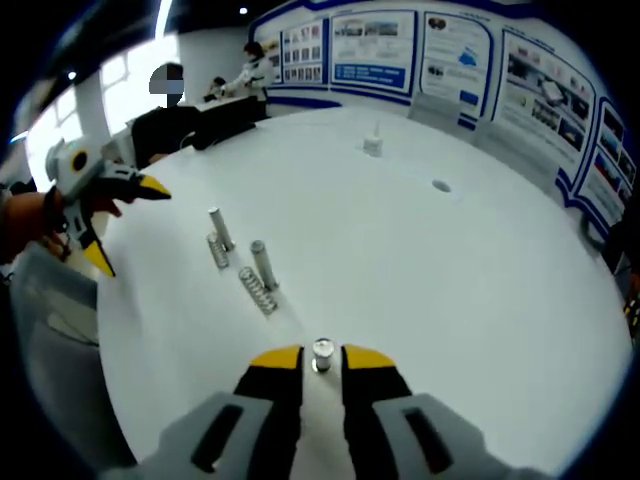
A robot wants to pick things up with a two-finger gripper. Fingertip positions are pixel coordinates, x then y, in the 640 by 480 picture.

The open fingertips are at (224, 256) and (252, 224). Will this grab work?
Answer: No

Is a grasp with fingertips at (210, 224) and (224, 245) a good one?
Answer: Yes

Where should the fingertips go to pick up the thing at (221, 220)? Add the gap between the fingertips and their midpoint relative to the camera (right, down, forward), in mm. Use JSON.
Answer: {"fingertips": [[205, 246], [234, 217]], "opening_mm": 50, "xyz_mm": [-114, -18, 214]}

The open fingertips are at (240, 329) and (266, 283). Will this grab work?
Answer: No

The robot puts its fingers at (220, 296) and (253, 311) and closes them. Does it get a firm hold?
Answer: No

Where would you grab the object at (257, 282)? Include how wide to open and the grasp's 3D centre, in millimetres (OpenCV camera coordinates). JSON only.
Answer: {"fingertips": [[242, 284], [271, 249]], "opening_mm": 45, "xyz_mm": [-58, 16, 180]}

